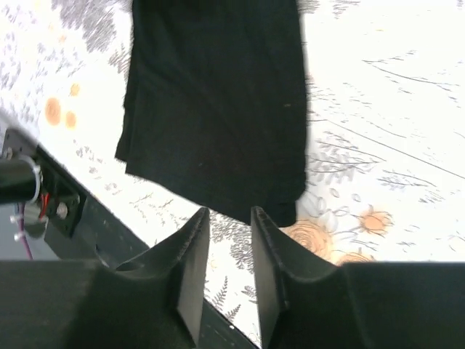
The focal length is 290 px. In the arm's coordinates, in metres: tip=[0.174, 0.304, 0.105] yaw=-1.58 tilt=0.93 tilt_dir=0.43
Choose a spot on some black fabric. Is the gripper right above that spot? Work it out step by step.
Black fabric: pixel (215, 127)
Going straight down, the gripper lands at: (286, 196)
Error right in the image ~ -0.061 m
Error up in the image ~ 0.056 m
Image right, in the arm's axes = (cos(yaw), sin(yaw)) = (cos(-1.58), sin(-1.58)) = (-0.009, -1.000)
Image up, in the arm's axes = (-sin(yaw), cos(yaw)) = (1.000, -0.009)
Move = error right * image right + error up * image up = -0.061 * (-0.009, -1.000) + 0.056 * (1.000, -0.009) = (0.057, 0.060) m
Target = tip + move = (0.174, 0.304) + (0.057, 0.060) = (0.231, 0.364) m
Distance to move = sqrt(0.057**2 + 0.060**2) = 0.083 m
Lined up (within 0.02 m)? 0.083 >= 0.02, so no
